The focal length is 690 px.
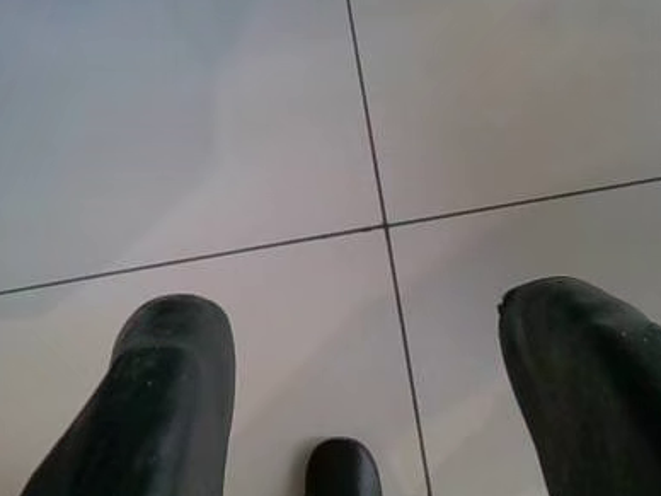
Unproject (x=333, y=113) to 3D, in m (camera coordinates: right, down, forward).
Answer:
(0.001, -0.132, 0.692)

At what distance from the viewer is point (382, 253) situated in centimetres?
66.5

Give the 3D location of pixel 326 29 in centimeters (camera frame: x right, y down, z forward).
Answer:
(-0.5, -21.7, 70.7)

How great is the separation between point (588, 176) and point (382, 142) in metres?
0.194

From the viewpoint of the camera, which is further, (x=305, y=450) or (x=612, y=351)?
(x=305, y=450)

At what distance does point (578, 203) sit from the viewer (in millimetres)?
656

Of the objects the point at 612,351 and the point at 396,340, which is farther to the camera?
the point at 396,340

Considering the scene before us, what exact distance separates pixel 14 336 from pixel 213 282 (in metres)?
0.213

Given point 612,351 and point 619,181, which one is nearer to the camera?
point 612,351

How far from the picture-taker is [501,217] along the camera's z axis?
0.660 m

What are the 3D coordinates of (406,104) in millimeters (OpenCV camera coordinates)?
(72, -138, 685)

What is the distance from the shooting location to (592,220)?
0.652 metres

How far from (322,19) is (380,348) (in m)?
0.332

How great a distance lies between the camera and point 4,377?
68.0 cm

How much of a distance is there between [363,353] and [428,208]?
0.150 meters

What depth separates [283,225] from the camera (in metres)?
0.679

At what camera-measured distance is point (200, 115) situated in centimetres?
70.9

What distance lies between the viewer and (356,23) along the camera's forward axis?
27.72 inches

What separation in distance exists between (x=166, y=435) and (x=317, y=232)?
24.11 inches

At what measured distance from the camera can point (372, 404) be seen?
64.5cm

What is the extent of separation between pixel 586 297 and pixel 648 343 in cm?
1.5
